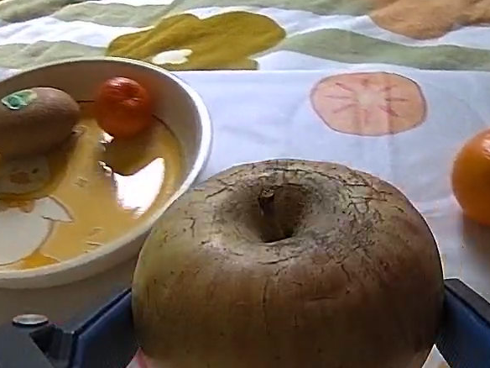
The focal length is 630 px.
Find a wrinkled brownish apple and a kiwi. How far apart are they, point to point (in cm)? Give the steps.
Wrinkled brownish apple: at (287, 290), depth ≈ 11.1 cm
Kiwi: at (35, 119), depth ≈ 36.5 cm
Gap across the image ≈ 16.2 cm
Depth gap = 36.5 - 11.1 = 25.4 cm
Total distance = √(gap across the image² + depth gap²) = √(16.2² + 25.4²) = 30.1 cm
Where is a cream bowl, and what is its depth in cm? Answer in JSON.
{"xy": [179, 108], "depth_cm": 38.7}
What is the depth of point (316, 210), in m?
0.13
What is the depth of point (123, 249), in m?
0.29
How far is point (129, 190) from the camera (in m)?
0.36
